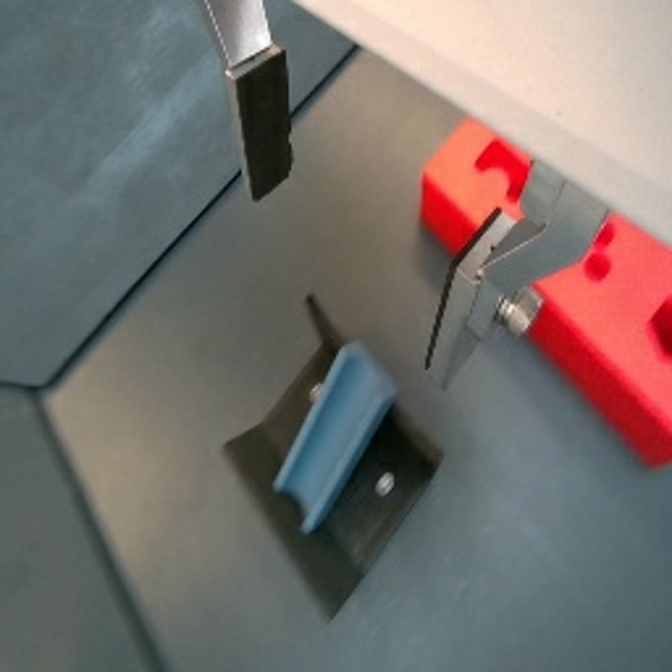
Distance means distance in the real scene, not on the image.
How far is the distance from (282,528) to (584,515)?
21.4cm

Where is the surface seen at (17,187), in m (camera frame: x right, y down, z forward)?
(-0.270, -0.097, 0.352)

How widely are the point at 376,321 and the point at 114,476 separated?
0.248 metres

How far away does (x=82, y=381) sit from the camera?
0.383 meters

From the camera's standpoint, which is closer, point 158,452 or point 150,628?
point 150,628

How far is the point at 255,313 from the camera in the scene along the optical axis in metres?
0.373

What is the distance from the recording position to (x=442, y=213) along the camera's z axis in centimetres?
33.7

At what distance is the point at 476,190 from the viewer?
1.031ft

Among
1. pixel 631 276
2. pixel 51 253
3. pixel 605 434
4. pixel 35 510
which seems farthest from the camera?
pixel 51 253

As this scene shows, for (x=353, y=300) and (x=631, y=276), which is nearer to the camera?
(x=631, y=276)

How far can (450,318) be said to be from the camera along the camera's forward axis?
114mm

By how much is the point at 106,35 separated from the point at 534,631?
0.489m

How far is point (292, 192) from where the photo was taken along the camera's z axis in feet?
1.317

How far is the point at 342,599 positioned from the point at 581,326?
0.695 feet

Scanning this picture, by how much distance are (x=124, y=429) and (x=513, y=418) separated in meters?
0.328

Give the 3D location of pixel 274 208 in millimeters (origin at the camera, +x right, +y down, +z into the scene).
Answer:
(-53, -93, 400)

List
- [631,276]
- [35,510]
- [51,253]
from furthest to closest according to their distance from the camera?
[51,253], [35,510], [631,276]

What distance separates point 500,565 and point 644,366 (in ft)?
0.452

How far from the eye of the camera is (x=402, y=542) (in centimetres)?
30.2

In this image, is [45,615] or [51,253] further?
[51,253]

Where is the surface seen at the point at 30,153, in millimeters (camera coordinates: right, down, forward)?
(-258, -118, 351)

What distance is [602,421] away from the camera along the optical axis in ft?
0.991

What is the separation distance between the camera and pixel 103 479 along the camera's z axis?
354mm
